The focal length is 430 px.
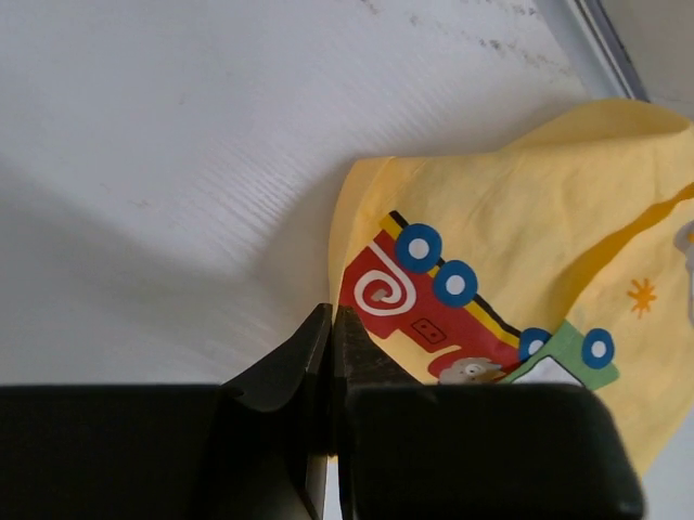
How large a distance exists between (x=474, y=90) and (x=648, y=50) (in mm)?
116

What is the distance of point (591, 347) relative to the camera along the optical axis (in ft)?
0.635

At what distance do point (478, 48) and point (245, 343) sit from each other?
0.531 feet

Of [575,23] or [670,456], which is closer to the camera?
[575,23]

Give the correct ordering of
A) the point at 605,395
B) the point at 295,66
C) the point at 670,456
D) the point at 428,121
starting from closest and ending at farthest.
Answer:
the point at 295,66 → the point at 428,121 → the point at 605,395 → the point at 670,456

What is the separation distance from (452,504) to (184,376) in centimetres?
14.3

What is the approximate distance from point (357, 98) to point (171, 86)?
0.221ft

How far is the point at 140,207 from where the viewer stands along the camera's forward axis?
13.7 cm

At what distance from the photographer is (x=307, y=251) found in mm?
166

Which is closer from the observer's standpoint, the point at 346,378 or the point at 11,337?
the point at 346,378

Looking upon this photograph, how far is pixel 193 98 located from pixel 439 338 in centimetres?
13.0

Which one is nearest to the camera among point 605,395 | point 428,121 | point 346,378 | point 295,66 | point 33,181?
point 346,378

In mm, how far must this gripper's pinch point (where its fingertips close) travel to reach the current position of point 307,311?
24

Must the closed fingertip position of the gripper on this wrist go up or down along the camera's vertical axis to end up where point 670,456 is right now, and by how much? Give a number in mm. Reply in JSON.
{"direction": "down", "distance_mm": 141}

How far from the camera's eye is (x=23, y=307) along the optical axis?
5.02 inches

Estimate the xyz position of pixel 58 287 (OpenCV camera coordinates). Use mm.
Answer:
(-91, 7, 131)

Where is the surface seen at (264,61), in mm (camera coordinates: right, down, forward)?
(-30, -71, 147)

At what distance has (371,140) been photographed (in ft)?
0.561

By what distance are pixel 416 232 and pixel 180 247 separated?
0.086 metres

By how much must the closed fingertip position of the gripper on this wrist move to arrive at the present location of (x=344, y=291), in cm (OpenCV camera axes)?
(0.4, -0.6, 1.7)

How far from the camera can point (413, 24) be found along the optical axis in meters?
0.171

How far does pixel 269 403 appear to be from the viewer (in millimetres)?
65

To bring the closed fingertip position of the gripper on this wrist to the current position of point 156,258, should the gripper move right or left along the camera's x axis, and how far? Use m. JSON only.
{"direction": "left", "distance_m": 0.059}

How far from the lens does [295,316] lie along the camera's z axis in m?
0.169

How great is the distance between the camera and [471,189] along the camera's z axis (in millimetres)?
167

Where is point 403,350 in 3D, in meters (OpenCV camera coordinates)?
(0.023, 0.035, 0.178)

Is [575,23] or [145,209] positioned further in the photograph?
[575,23]
